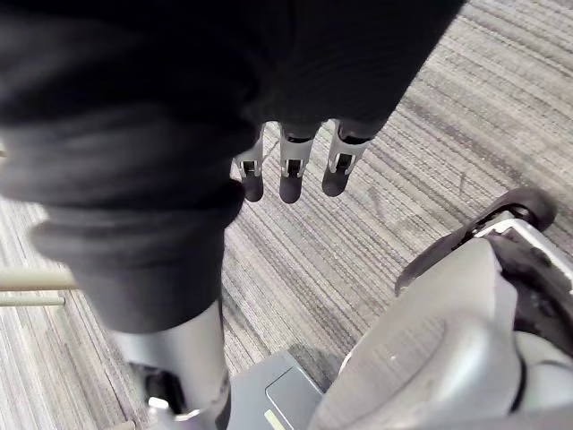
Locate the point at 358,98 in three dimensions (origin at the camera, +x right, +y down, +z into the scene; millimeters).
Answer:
(22, -36, 76)

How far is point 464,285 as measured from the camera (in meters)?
0.129

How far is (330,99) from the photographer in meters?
0.074

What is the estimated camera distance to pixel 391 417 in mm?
98

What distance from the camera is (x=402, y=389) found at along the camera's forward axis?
0.336 feet

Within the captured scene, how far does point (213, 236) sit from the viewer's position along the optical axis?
0.199 ft

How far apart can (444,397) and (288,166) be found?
0.407 ft

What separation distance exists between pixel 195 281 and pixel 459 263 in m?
0.145

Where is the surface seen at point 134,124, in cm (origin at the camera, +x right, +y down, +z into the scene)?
(-2.3, -1.6, 4.3)

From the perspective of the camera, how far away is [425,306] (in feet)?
0.426

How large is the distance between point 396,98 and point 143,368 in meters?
0.103

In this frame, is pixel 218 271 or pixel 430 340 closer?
pixel 218 271

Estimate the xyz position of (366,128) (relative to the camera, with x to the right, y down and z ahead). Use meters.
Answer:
(0.031, -0.035, 0.096)

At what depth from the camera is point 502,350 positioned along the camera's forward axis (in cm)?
9.9

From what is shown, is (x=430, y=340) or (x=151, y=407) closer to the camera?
(x=151, y=407)

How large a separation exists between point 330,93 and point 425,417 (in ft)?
0.356

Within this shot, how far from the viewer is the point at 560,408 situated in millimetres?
93

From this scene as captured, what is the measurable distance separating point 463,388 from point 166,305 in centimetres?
10.2

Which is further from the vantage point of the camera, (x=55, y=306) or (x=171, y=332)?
(x=55, y=306)

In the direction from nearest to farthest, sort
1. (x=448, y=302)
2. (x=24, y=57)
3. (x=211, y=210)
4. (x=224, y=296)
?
1. (x=24, y=57)
2. (x=211, y=210)
3. (x=448, y=302)
4. (x=224, y=296)

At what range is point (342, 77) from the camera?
6.6 centimetres

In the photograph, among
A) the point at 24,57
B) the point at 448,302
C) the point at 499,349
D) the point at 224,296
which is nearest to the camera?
the point at 24,57

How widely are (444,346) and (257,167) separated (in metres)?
0.120
